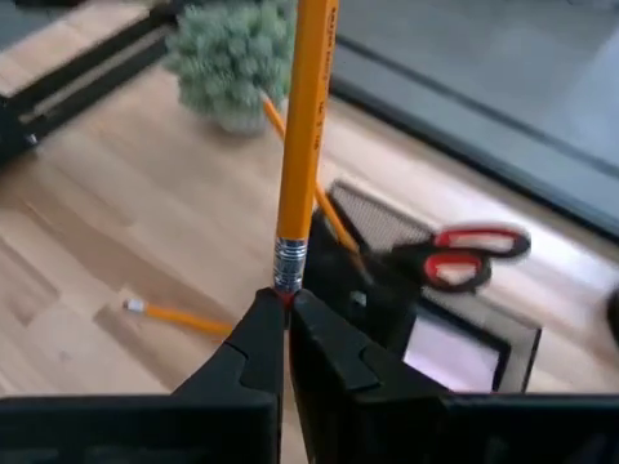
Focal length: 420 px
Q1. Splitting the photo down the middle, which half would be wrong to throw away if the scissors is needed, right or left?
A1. right

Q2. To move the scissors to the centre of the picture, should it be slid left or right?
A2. left

